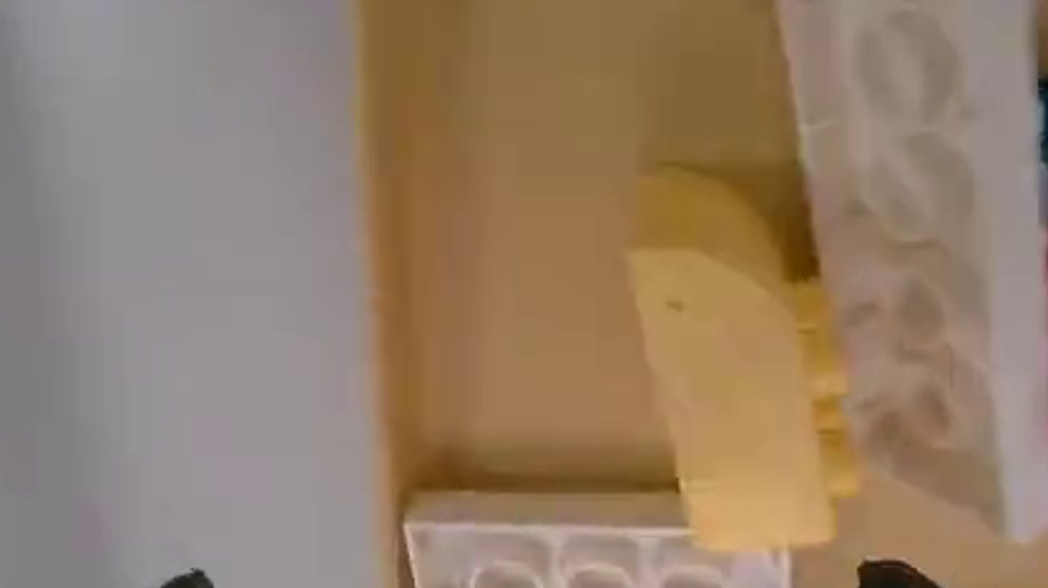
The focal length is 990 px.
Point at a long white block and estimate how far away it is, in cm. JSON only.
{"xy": [921, 154], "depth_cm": 12.8}
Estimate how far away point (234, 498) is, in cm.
18.9
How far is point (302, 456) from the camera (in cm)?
18.2
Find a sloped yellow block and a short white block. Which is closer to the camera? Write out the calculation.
Sloped yellow block: at (732, 408), depth ≈ 13.3 cm
Short white block: at (594, 581), depth ≈ 17.0 cm
Depths: 13.3 < 17.0
Answer: sloped yellow block
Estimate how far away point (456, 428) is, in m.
0.174
